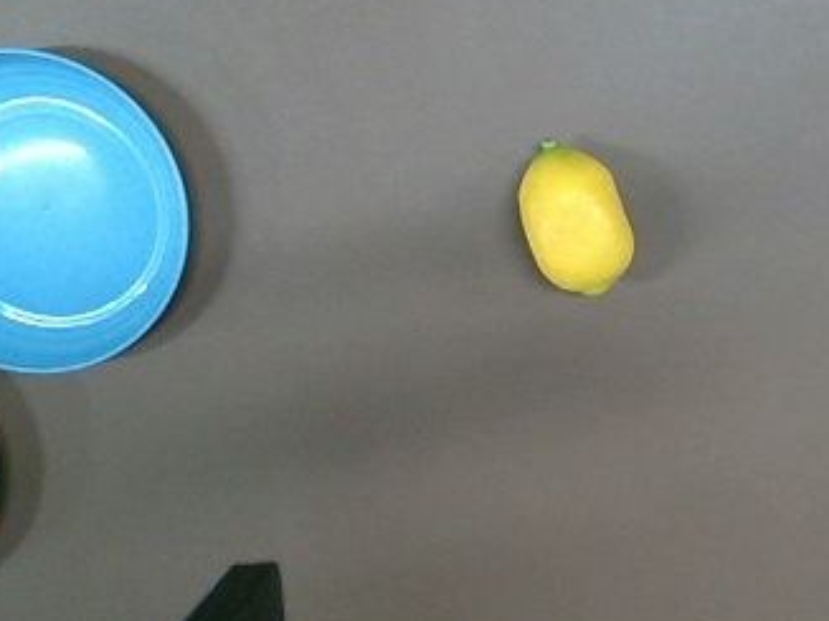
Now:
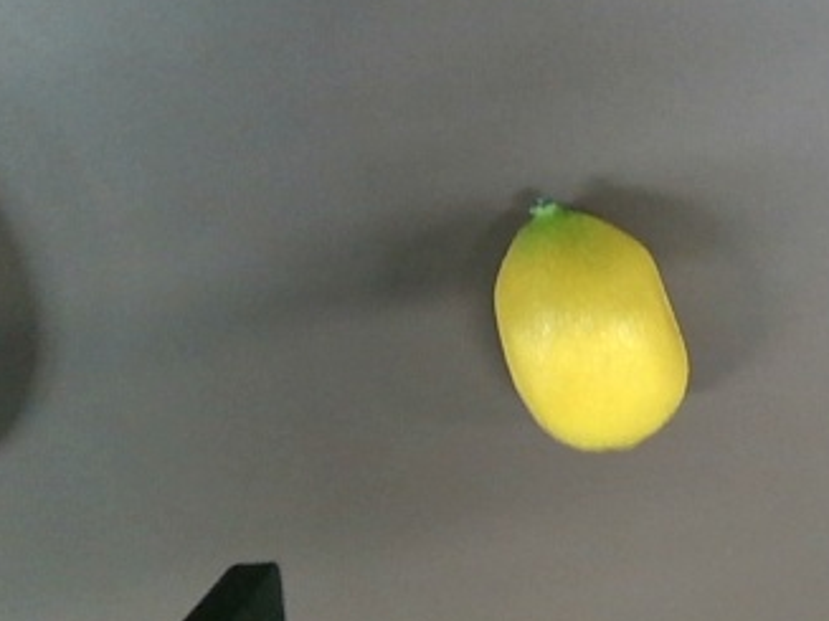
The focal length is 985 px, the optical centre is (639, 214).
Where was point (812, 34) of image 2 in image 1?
[708, 50]
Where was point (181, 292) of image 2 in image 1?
[326, 211]
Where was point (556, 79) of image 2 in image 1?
[562, 76]
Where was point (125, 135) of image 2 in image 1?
[308, 108]
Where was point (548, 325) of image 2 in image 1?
[552, 199]
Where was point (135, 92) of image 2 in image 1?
[318, 82]
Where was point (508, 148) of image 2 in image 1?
[532, 118]
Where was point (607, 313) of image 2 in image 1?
[586, 191]
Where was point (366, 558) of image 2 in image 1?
[423, 412]
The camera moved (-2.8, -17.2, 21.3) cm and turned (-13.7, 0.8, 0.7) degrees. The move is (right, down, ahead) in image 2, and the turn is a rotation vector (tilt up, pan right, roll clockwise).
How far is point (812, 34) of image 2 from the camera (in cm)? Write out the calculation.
Match in image 1: (708, 50)
Lens distortion: small
With the camera's turn undone = (708, 50) rotated by (13.7, -0.8, -0.7) degrees = (695, -208)
Shift in y = -208 - 34 = -242 px
Pixels from centre = -208 - 214 = -422 px
Depth = (focal length * move down - pixels from centre * move ahead) / shift = (985 * (-17.2) - (-422) * 21.3) / (-242) = (-16942 - (-8988.6)) / (-242) = -7953.4 / (-242) = 32.9 cm
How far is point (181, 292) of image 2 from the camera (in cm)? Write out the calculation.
Match in image 1: (326, 211)
Lens distortion: small
With the camera's turn undone = (326, 211) rotated by (13.7, -0.8, -0.7) degrees = (300, -26)
Shift in y = -26 - 292 = -318 px
Pixels from centre = -26 - 214 = -240 px
Depth = (focal length * move down - pixels from centre * move ahead) / shift = (985 * (-17.2) - (-240) * 21.3) / (-318) = (-16942 - (-5112)) / (-318) = -11830 / (-318) = 37.2 cm
